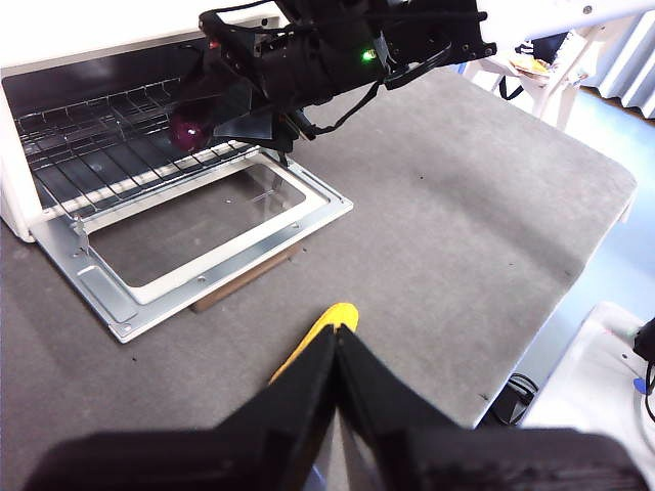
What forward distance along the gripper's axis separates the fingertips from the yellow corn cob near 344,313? 29.0 cm
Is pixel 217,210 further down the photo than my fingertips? No
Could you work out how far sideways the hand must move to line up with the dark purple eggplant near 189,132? Left: 15.3 cm
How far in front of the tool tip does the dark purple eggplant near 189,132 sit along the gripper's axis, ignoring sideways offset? 39.3 cm
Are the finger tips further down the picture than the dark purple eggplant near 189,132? Yes
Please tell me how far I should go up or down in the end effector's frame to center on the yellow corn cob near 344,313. Down: 14.6 cm
